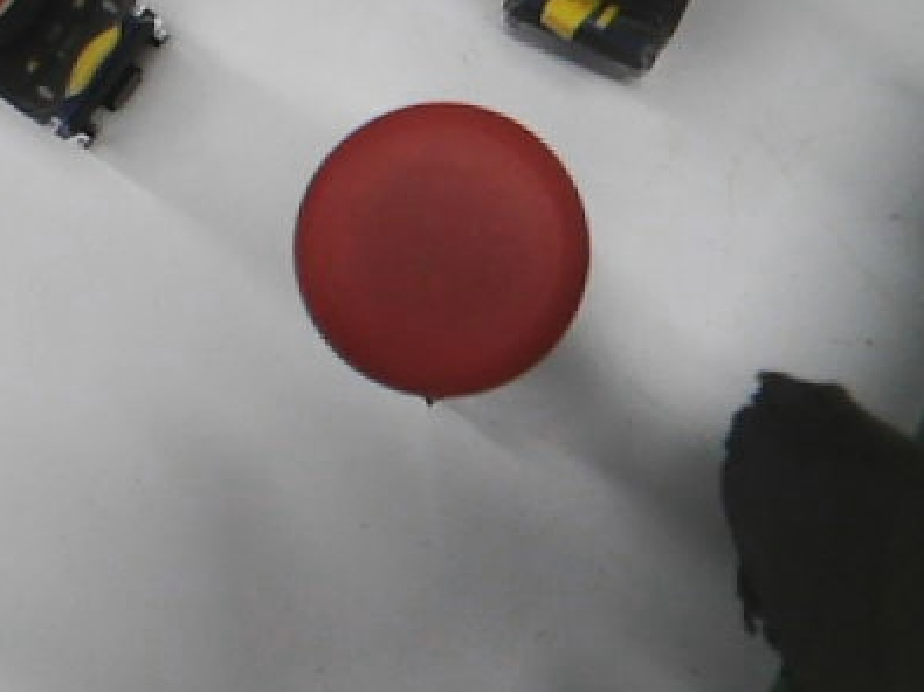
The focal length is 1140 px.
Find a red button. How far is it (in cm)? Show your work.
Location: (443, 248)
Edges: (339, 147), (545, 353)
Size in pixels = sqrt((545 - 339)^2 + (353 - 147)^2) = 291 px
Real size ≈ 3.8 cm
Depth = focal length * real size / size in pixels = 1140 * 3.8 / 291 = 14.9 cm
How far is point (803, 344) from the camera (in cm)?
21.2
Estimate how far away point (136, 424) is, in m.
0.223
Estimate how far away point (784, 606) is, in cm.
9.9
